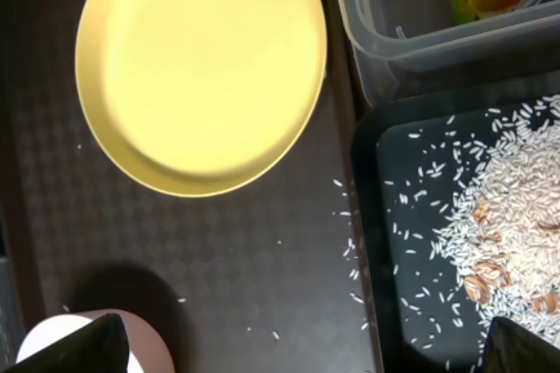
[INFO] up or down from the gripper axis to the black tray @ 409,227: down
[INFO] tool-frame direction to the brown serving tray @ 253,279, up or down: down
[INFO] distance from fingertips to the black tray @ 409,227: 182 mm
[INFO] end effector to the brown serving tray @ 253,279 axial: 173 mm
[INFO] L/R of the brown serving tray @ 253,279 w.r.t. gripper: left
